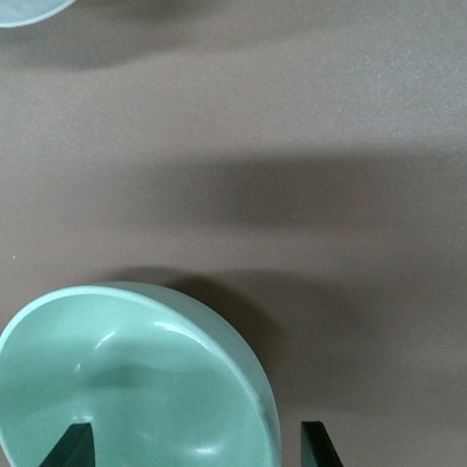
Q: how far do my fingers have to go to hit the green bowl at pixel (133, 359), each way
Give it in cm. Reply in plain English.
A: The arm brings its fingertips to the green bowl at pixel (133, 359) by translating the gripper 3.5 centimeters left, 1.1 centimeters up and 6.1 centimeters forward.
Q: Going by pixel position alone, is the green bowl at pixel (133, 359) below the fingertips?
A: No.
